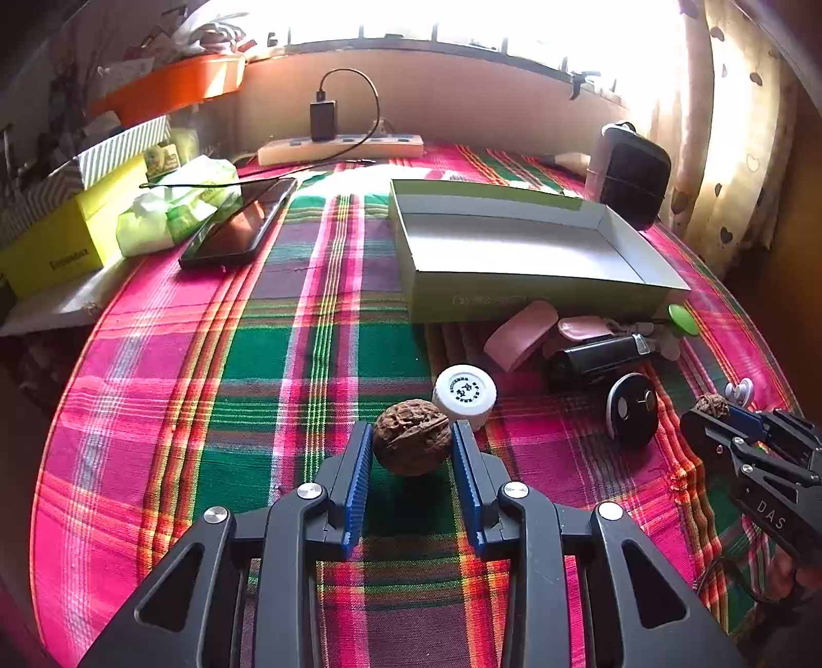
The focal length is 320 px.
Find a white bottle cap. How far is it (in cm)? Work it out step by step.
Position in the image: (463, 390)
Edge pixels: (437, 380), (492, 407)
Apparent size = √((492 − 437)² + (407 − 380)²) = 61 px
Actual size ≈ 2.6 cm
Distance from the camera = focal length × actual size ÷ apparent size = 320 × 2.6 ÷ 61 = 13.6 cm
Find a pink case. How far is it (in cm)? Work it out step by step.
Position in the image: (512, 344)
Edge pixels: (509, 319), (536, 347)
Apparent size = √((536 − 509)² + (347 − 319)²) = 39 px
Actual size ≈ 2.0 cm
Distance from the camera = focal length × actual size ÷ apparent size = 320 × 2.0 ÷ 39 = 16.4 cm
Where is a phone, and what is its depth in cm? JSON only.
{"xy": [229, 237], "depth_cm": 22.2}
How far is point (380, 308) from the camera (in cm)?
18.6
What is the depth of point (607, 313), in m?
0.192
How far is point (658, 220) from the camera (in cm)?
42.3
